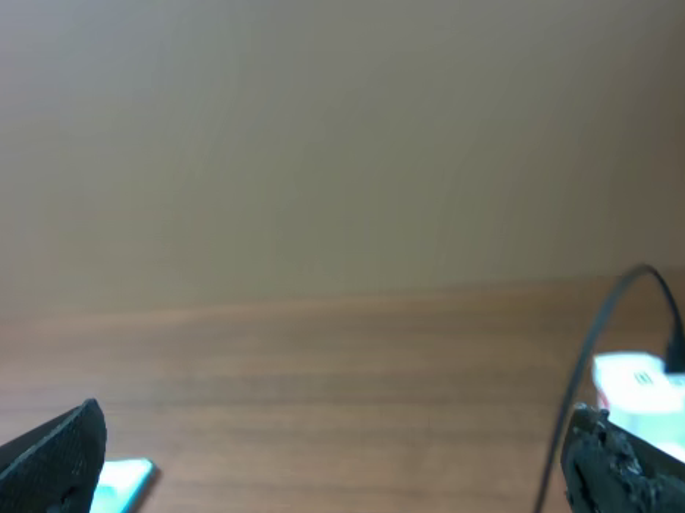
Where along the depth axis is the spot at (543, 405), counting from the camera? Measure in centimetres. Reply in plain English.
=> 40.3 centimetres from the camera.
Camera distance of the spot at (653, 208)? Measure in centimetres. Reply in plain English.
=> It's roughly 57.0 centimetres from the lens.
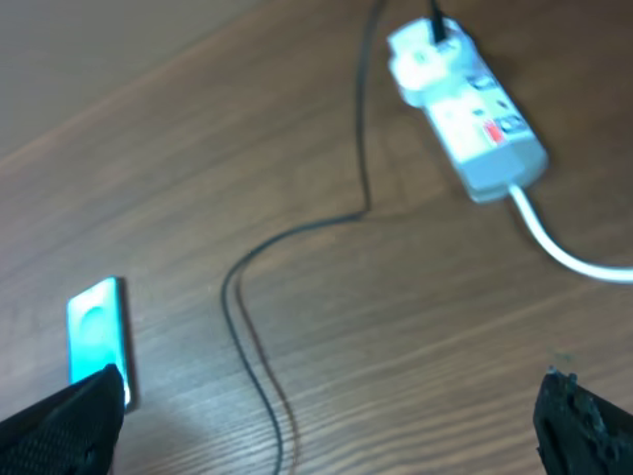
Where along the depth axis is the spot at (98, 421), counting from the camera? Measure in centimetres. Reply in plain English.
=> 8.6 centimetres from the camera.
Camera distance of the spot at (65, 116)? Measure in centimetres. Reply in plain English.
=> It's roughly 65.7 centimetres from the lens.
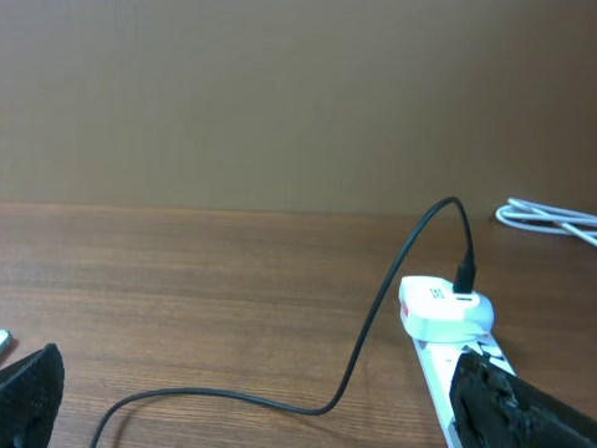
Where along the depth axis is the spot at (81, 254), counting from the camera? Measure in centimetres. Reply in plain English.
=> 49.5 centimetres from the camera.
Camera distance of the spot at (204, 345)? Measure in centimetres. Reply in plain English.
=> It's roughly 36.3 centimetres from the lens.
